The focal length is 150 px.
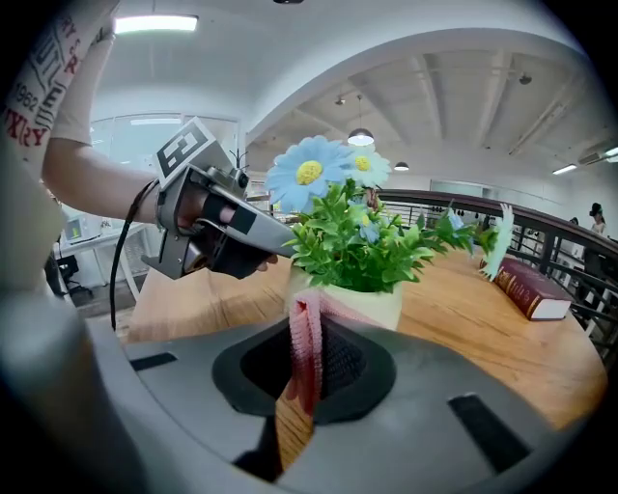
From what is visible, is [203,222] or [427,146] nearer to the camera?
[203,222]

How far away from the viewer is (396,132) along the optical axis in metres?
3.754

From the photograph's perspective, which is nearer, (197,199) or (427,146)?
(197,199)

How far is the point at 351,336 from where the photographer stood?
0.065m

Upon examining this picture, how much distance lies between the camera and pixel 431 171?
13.811 feet

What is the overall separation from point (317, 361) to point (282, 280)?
191 mm

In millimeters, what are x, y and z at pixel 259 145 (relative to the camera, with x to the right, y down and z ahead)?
(-1782, -3478, 4489)

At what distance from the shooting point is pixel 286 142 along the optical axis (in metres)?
4.599

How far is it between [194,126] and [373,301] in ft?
0.716

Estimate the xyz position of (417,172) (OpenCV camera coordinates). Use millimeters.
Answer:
(4149, -2731, 4566)

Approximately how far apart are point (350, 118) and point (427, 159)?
3.305m

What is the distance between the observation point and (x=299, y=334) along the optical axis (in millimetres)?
80

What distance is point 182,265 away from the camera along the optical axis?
11.7 centimetres

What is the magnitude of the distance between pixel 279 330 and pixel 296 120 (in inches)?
190.64

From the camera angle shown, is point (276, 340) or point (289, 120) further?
point (289, 120)

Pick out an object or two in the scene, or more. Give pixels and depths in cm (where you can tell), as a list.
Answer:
- pink cloth (306, 351): 7.9 cm
- dark red book (531, 284)
- cream pot (377, 308): 10.3 cm

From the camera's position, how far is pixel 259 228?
0.117 m

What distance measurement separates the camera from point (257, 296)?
8.38 inches
